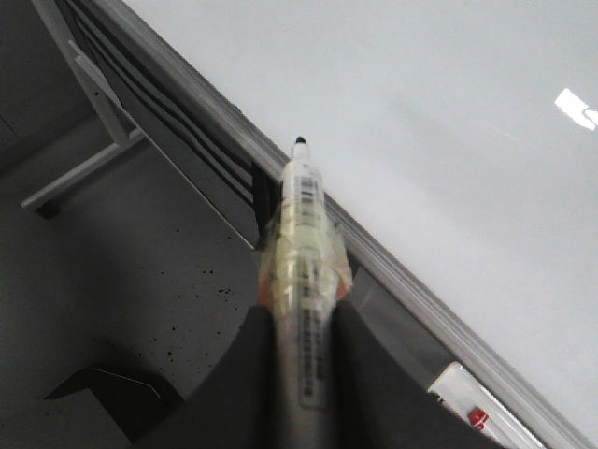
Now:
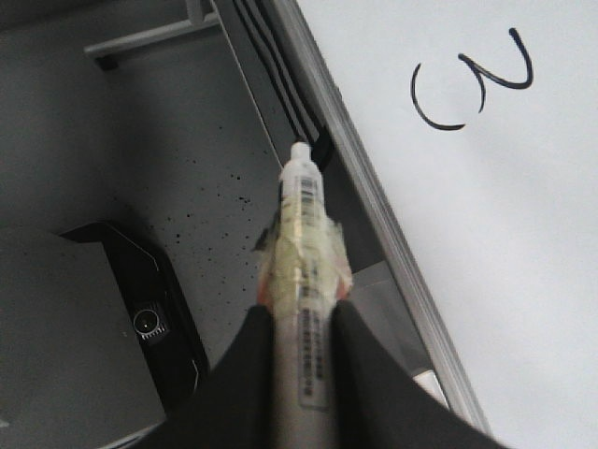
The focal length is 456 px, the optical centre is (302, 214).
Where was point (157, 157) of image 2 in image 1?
[124, 282]
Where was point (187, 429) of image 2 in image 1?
on the gripper
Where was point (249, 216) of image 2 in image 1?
[234, 305]
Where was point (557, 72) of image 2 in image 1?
out of view
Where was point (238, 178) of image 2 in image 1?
[211, 272]
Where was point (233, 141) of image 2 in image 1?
[194, 239]
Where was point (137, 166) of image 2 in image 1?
[107, 298]
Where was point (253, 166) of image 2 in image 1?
[222, 254]
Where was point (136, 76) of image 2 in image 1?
[81, 213]
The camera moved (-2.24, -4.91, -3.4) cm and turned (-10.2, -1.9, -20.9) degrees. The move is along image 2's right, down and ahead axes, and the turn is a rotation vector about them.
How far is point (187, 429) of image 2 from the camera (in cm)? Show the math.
Match in image 1: it moves with the camera, so can't triangulate
Estimated depth ≈ 6.6 cm
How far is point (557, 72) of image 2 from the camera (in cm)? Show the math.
Match in image 1: out of view, so can't triangulate
Estimated depth ≈ 24.2 cm
